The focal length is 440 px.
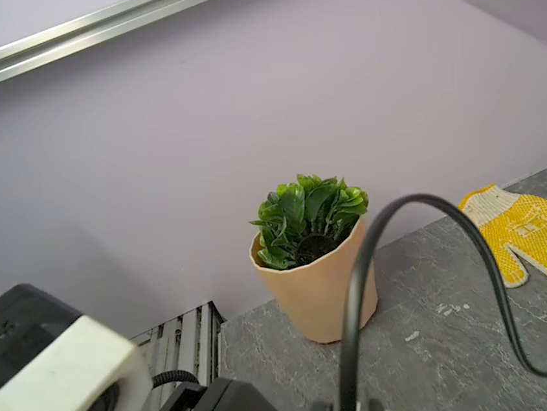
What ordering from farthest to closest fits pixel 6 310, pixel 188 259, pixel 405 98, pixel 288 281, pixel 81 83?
pixel 188 259, pixel 405 98, pixel 81 83, pixel 288 281, pixel 6 310

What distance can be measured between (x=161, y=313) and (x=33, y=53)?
0.36 metres

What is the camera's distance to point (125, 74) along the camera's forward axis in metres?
0.54

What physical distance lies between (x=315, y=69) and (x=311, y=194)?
0.581 ft

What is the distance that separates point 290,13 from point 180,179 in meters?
0.25

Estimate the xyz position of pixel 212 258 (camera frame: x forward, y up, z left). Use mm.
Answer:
(656, -70, 81)

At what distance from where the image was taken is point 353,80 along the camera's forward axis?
0.57 metres

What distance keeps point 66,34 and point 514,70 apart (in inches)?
22.76

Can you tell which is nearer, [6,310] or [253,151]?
[6,310]

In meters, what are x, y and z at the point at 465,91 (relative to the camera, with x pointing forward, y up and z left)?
(0.591, 0.155, -0.279)

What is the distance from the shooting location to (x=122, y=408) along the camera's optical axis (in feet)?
0.47

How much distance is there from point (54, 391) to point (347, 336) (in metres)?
0.08

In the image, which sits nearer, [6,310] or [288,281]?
[6,310]

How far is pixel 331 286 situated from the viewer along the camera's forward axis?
0.46 m

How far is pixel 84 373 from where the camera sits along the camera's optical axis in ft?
0.41

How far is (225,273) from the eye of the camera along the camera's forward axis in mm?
668

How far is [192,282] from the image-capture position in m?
0.67

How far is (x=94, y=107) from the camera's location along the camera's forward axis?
1.813 ft

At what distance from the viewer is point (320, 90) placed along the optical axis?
0.57 metres

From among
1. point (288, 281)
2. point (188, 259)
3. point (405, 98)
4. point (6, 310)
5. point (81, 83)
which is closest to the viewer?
point (6, 310)

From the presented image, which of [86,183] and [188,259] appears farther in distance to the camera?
[188,259]

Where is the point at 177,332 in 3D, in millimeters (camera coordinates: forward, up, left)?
(662, -166, 130)

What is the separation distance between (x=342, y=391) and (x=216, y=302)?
612mm
